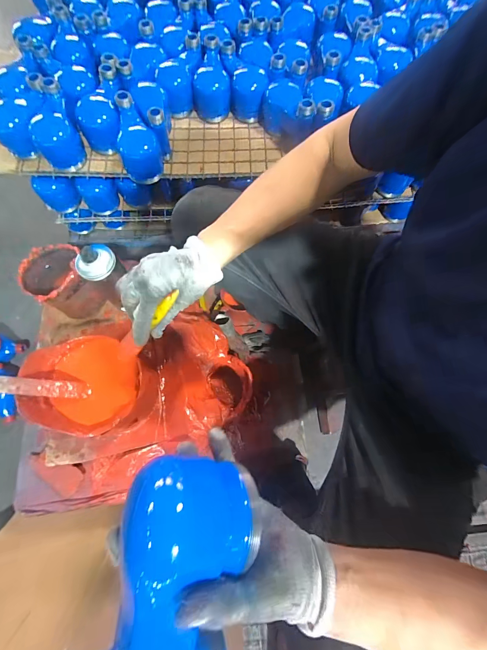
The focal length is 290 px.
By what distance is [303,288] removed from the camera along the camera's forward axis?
1.589 ft

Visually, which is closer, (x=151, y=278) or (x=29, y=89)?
(x=151, y=278)

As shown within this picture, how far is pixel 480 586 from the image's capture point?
0.257 meters

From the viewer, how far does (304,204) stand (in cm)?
39.5

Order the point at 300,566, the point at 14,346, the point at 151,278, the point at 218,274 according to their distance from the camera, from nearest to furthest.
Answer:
the point at 300,566 → the point at 151,278 → the point at 218,274 → the point at 14,346

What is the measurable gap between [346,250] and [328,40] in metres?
0.606

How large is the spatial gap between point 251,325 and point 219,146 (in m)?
0.461

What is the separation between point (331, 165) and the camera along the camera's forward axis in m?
0.365

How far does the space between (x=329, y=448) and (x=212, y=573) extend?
24.60 inches

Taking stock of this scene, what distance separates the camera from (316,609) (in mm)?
226

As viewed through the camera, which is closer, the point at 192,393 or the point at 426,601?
the point at 426,601

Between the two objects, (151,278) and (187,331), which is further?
(187,331)

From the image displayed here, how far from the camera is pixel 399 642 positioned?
230 mm

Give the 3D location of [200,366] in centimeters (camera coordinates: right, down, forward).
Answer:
(-10.6, 10.3, 71.3)

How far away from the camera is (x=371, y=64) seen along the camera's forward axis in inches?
25.94

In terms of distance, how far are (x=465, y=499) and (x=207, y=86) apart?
0.881m

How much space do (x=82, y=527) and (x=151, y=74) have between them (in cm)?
102.6

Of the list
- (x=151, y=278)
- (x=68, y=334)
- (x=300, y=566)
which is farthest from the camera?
(x=68, y=334)

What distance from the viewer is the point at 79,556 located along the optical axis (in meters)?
0.583

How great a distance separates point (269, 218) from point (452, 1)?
90.7 cm

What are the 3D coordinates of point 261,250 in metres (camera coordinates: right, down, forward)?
(0.029, -0.120, 0.469)

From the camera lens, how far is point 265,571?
215mm

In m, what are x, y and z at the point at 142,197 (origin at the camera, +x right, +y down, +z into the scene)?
(-0.254, -0.321, 0.728)
